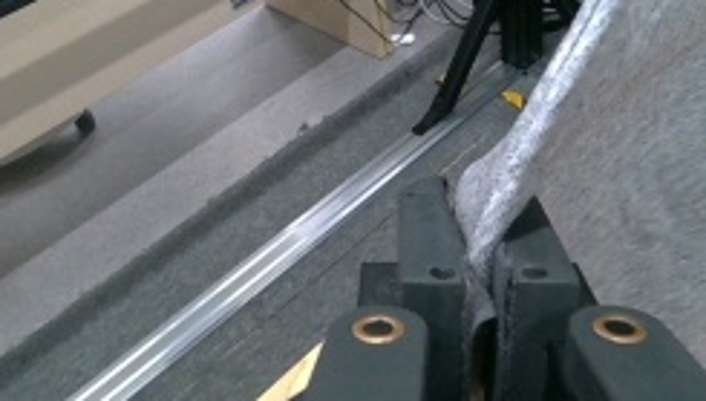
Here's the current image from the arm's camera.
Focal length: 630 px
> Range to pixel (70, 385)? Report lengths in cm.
120.8 cm
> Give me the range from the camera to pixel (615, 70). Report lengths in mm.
103 mm
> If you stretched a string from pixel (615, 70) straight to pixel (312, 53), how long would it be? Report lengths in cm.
175.3 cm
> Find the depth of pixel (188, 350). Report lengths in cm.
121.2 cm
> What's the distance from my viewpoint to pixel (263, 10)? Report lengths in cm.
203.6 cm
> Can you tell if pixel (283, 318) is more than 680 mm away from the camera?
yes
